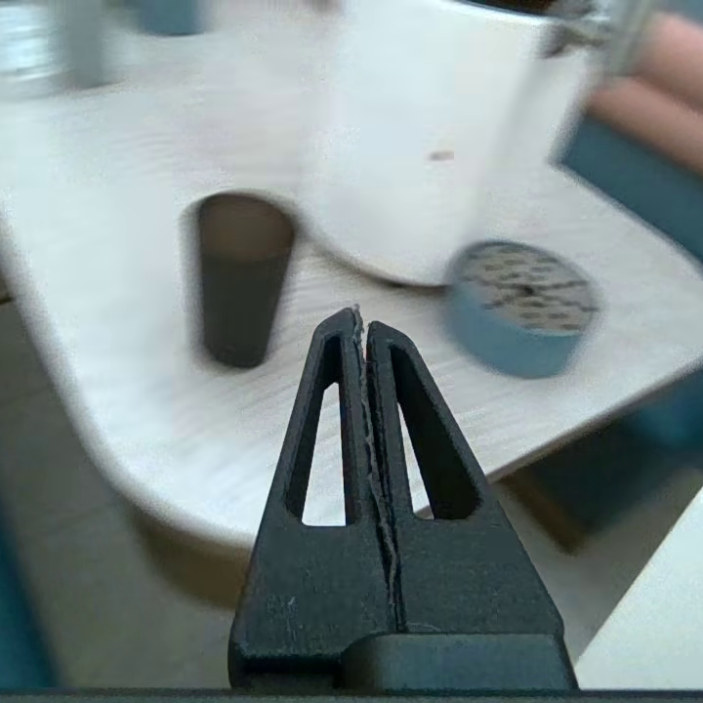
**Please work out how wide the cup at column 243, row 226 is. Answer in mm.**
57 mm

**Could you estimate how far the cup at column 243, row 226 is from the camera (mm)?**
459 mm

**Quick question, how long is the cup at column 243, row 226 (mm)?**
122 mm

